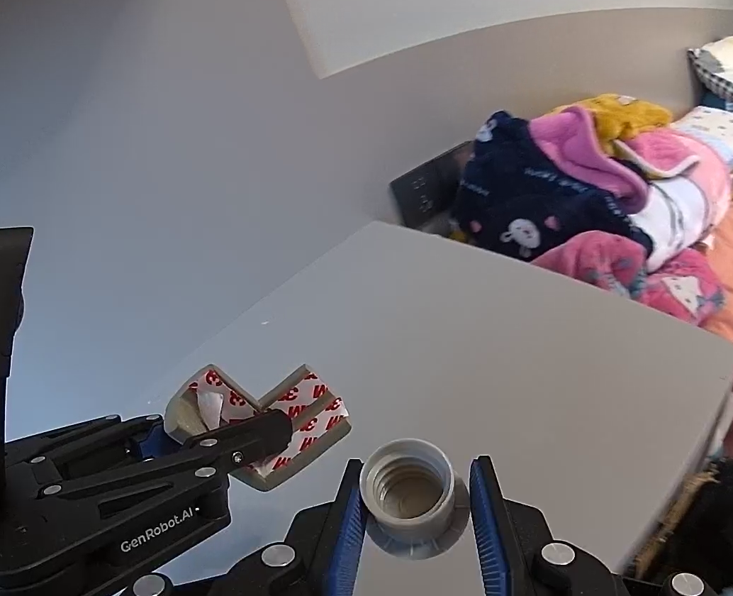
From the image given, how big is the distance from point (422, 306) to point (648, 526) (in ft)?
0.94

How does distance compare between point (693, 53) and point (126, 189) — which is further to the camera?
point (693, 53)

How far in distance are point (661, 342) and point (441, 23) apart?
0.57m

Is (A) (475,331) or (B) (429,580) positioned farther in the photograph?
(A) (475,331)

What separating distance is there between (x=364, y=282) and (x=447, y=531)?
401 mm

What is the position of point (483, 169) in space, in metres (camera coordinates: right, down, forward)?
(0.158, -0.184, 0.581)

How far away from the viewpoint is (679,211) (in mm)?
573

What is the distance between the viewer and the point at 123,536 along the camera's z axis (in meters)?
0.09

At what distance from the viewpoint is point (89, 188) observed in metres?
0.41

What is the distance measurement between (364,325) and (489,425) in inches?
7.16

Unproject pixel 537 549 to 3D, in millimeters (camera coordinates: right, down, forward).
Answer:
(34, 50, 72)

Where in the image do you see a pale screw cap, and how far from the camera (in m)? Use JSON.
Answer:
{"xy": [407, 489], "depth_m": 0.112}

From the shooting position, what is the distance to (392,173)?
2.035ft

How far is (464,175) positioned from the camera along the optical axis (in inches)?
24.48

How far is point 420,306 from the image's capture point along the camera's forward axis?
0.42 meters

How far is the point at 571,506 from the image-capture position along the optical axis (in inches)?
8.29

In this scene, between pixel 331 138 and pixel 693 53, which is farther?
pixel 693 53

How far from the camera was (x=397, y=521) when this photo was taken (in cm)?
9.5
